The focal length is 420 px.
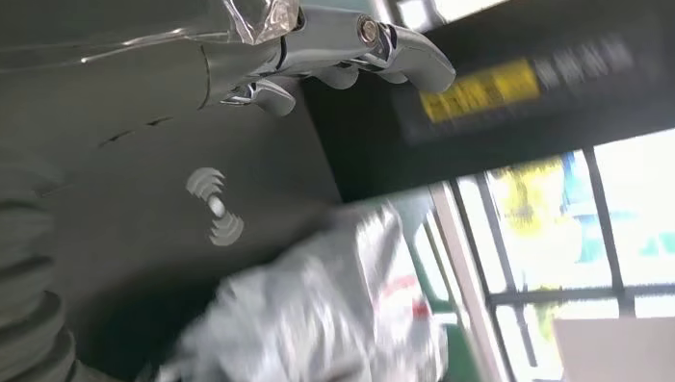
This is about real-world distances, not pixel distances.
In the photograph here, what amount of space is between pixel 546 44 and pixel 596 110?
65 millimetres

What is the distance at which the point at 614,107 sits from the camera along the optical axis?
312 millimetres

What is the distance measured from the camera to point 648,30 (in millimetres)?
291

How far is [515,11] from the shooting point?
0.322 meters

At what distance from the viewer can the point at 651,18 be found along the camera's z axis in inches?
11.36

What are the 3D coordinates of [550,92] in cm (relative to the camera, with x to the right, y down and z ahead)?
(17.2, -7.9, 32.9)

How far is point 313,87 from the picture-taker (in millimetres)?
433

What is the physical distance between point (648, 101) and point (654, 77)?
0.69 inches

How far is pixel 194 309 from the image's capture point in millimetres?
275

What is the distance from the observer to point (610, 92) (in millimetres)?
311

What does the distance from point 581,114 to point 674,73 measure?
0.064m

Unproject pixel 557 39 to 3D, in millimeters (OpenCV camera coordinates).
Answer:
(171, -118, 316)

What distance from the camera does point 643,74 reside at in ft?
0.981

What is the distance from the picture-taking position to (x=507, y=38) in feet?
1.084

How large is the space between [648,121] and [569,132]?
0.053 metres

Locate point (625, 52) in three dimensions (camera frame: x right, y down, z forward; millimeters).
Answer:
(214, -103, 300)
